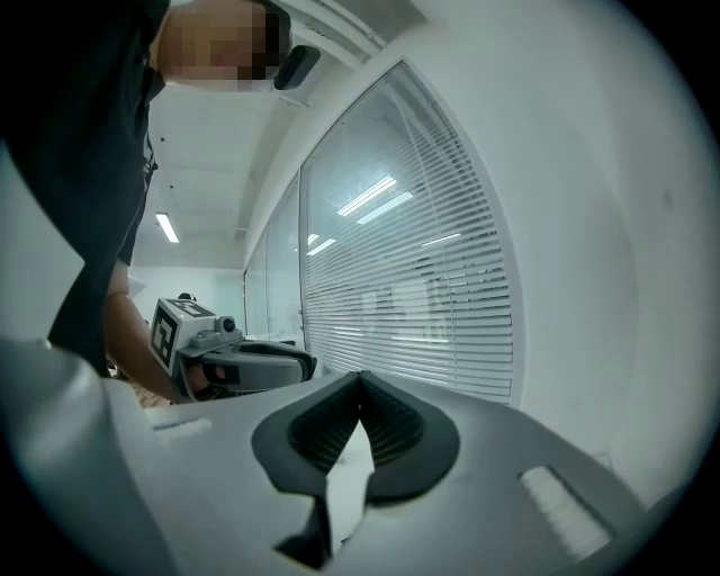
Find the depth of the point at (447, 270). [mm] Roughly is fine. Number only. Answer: 460
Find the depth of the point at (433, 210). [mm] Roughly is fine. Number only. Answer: 480
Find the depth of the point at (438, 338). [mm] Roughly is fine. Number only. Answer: 477
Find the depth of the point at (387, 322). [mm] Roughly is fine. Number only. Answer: 613
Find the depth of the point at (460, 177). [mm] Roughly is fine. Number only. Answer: 406
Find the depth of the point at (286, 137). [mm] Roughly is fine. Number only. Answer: 1693
